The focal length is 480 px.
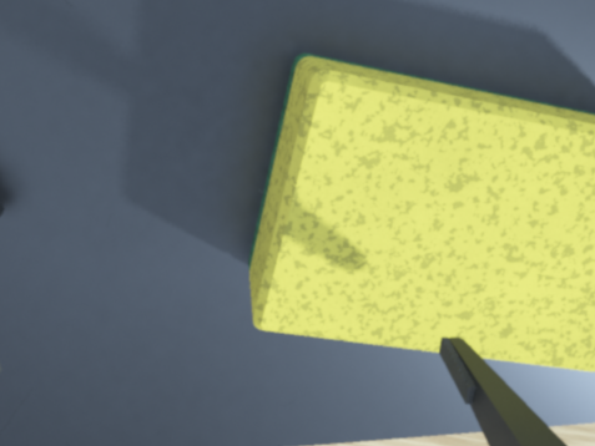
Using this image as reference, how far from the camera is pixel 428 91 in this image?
0.104 m

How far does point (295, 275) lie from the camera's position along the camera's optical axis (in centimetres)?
11.8

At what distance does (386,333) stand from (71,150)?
9.8 cm

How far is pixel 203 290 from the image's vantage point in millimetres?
154

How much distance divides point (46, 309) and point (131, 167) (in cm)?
5.7

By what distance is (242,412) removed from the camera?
18.0 cm

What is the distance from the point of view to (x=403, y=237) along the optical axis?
11.7cm

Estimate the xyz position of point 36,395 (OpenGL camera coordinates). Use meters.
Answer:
(-0.091, -0.060, -0.164)

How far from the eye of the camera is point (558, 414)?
20.0 centimetres

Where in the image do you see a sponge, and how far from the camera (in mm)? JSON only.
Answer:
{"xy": [453, 219], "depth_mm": 117}

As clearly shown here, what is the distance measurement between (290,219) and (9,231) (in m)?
0.087

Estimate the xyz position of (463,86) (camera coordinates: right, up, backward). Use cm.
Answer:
(4.4, 3.7, -13.3)

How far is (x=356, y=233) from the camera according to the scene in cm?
11.5

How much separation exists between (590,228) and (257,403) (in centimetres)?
12.0

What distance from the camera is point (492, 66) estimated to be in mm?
135
